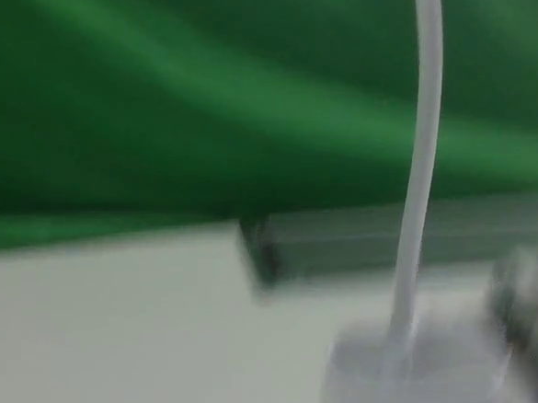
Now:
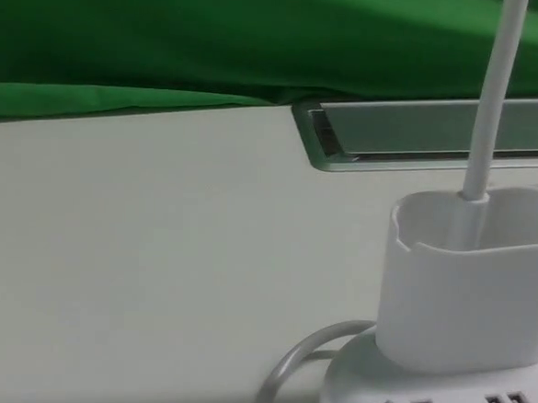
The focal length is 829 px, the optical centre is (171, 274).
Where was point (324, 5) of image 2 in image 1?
[259, 133]
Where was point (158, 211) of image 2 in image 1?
[111, 343]
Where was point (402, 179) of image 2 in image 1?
[342, 299]
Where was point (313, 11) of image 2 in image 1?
[249, 139]
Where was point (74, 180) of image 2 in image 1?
[28, 316]
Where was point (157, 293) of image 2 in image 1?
out of view
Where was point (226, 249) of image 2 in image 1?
[179, 380]
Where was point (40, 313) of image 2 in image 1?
out of view
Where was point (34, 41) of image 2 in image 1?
out of view
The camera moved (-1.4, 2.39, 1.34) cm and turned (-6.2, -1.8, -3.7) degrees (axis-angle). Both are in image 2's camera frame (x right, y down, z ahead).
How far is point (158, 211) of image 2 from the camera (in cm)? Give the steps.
Match in image 1: (111, 343)
Lens distortion: small
Without the rotation = (111, 343) rotated by (6.2, 1.8, 3.7) degrees = (136, 250)
Parallax in y = 250 - 211 = 39 px
Pixels from centre = 250 - 274 = -24 px
Depth = (focal length * move down - pixels from centre * move ahead) / parallax = (829 * 2.39 - (-24) * 1.34) / 39 = (1981.31 - (-32.16)) / 39 = 2013.47 / 39 = 51.6 cm
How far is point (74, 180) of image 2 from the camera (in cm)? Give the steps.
Match in image 1: (28, 316)
Lens distortion: small
Without the rotation = (28, 316) rotated by (6.2, 1.8, 3.7) degrees = (55, 218)
Parallax in y = 218 - 180 = 38 px
Pixels from centre = 218 - 274 = -56 px
Depth = (focal length * move down - pixels from centre * move ahead) / parallax = (829 * 2.39 - (-56) * 1.34) / 38 = (1981.31 - (-75.04)) / 38 = 2056.35 / 38 = 54.1 cm
